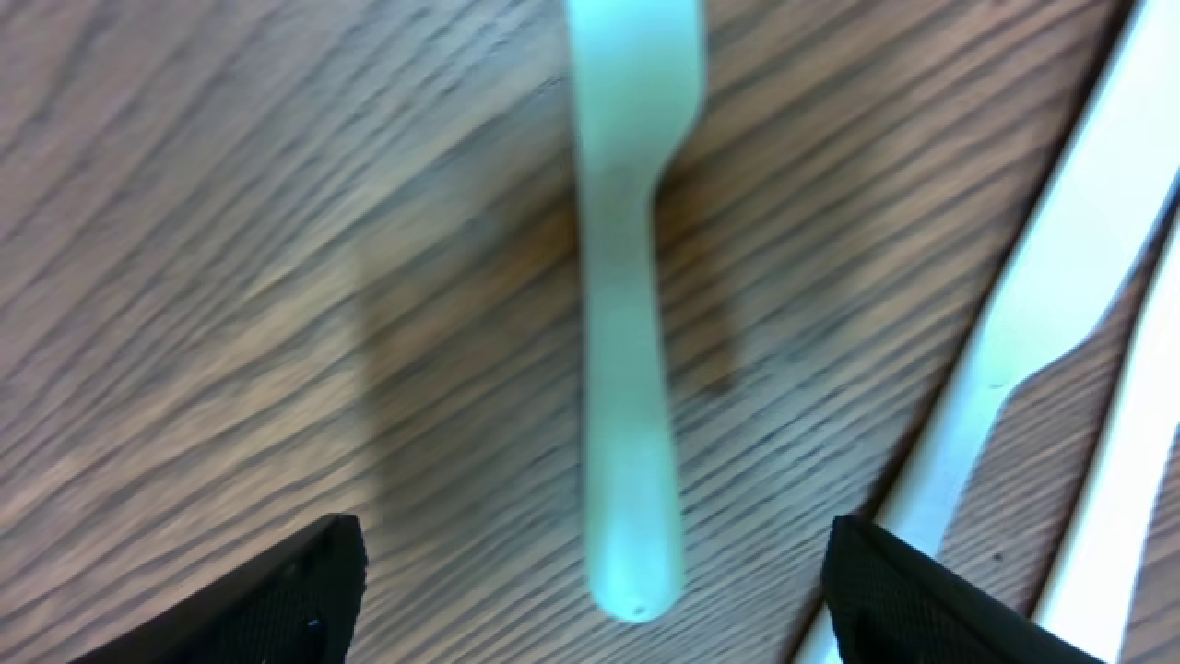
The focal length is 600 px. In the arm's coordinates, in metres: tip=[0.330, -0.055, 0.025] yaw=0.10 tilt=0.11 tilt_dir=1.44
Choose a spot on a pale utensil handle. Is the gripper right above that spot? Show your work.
Pale utensil handle: pixel (633, 491)
Going straight down, the gripper lands at: (580, 442)
Offset right in the image ≈ 0.012 m
Offset up in the image ≈ -0.011 m
Image right, in the arm's axes = (cos(yaw), sin(yaw)) = (cos(0.10), sin(0.10)) = (0.995, 0.100)
Image up, in the arm's axes = (-sin(yaw), cos(yaw)) = (-0.100, 0.995)
Move = offset right × image right + offset up × image up = 0.012 × (0.995, 0.100) + (-0.011) × (-0.100, 0.995) = (0.013, -0.010) m
Target = tip + move = (0.330, -0.055) + (0.013, -0.010) = (0.343, -0.065) m
Length of the move = √(0.013² + (-0.010)²) = 0.016 m
Lined up (within 0.02 m)? 0.016 < 0.02, so yes
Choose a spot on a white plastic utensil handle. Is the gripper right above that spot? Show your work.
White plastic utensil handle: pixel (1083, 607)
Going straight down, the gripper lands at: (580, 442)
Offset right in the image ≈ 0.118 m
Offset up in the image ≈ -0.041 m
Image right, in the arm's axes = (cos(yaw), sin(yaw)) = (cos(0.10), sin(0.10)) = (0.995, 0.100)
Image up, in the arm's axes = (-sin(yaw), cos(yaw)) = (-0.100, 0.995)
Move = offset right × image right + offset up × image up = 0.118 × (0.995, 0.100) + (-0.041) × (-0.100, 0.995) = (0.122, -0.029) m
Target = tip + move = (0.330, -0.055) + (0.122, -0.029) = (0.452, -0.084) m
Length of the move = √(0.122² + (-0.029)²) = 0.125 m
Lined up (within 0.02 m)? 0.125 ≥ 0.02, so no
